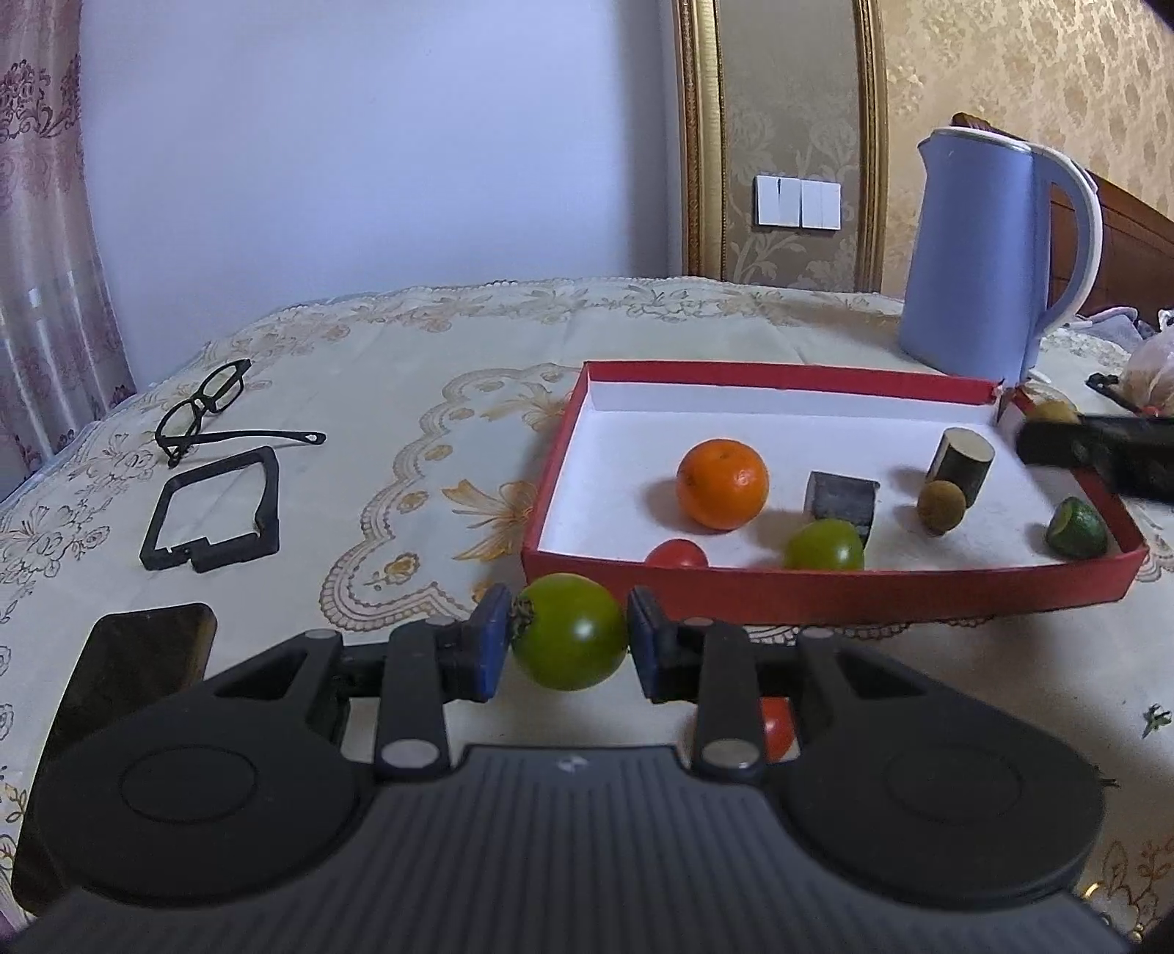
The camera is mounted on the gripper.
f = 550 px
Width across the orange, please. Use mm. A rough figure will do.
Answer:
Roughly 43 millimeters.
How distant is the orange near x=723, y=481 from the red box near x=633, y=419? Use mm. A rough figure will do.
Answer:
Roughly 122 millimeters.
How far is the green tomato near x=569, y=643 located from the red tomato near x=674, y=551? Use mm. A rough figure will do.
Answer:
Roughly 84 millimeters.
